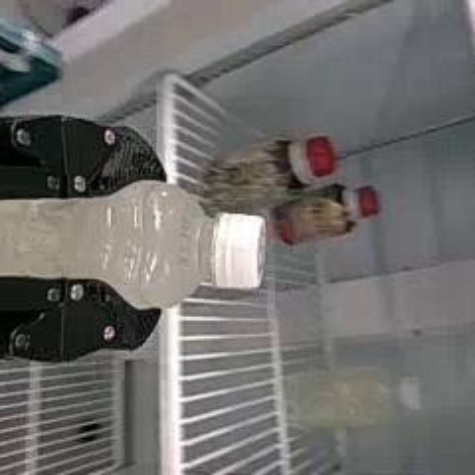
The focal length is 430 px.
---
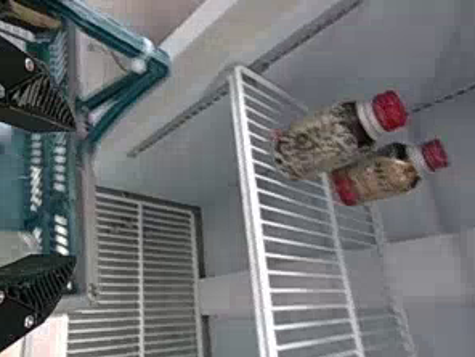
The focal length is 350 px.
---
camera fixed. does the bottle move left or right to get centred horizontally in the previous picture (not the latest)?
left
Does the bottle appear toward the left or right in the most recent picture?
right
